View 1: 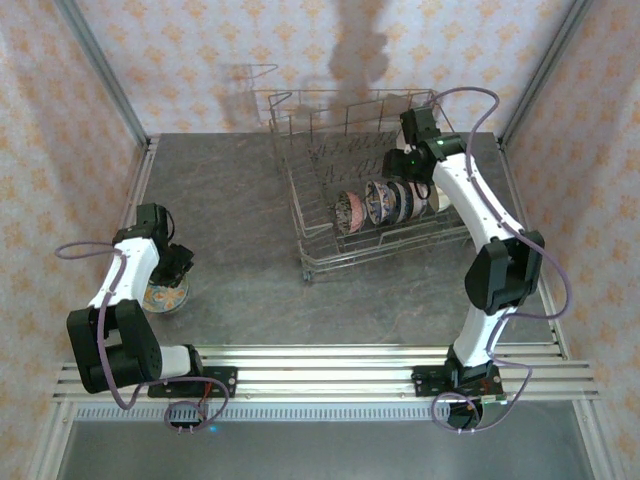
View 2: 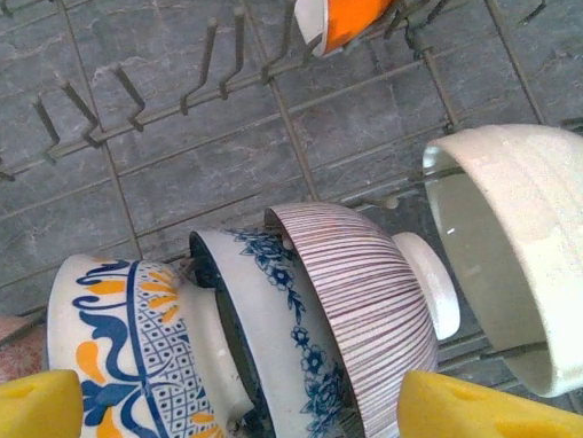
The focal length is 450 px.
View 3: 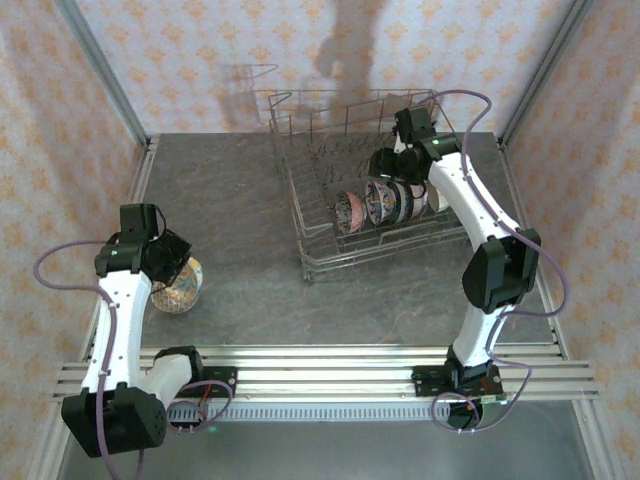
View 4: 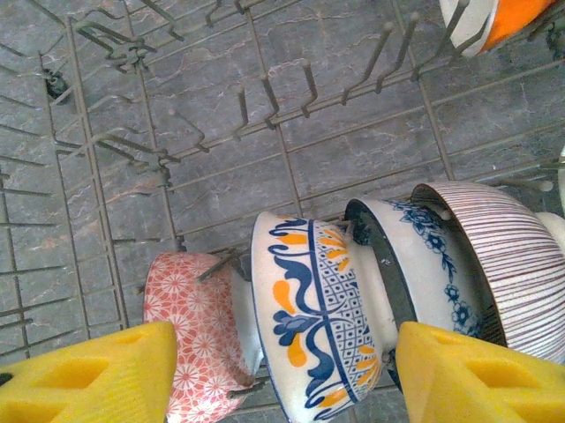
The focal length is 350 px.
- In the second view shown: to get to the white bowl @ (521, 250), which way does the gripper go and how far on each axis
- 8.9 cm to the right, 0.3 cm up, 5.4 cm forward
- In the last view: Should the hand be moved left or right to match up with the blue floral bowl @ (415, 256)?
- right
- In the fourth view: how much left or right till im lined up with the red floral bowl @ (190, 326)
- 5.1 cm to the left
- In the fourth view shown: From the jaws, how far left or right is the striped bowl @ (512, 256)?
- 8.8 cm to the right
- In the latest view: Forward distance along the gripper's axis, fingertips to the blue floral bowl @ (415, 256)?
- 5.9 cm
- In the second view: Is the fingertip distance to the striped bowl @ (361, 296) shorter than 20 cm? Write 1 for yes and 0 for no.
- 1
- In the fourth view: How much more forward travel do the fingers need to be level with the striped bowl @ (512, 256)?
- 4.4 cm
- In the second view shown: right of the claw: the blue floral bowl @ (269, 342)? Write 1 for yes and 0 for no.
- 1
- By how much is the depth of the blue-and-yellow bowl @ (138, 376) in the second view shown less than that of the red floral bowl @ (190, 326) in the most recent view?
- 4.1 cm
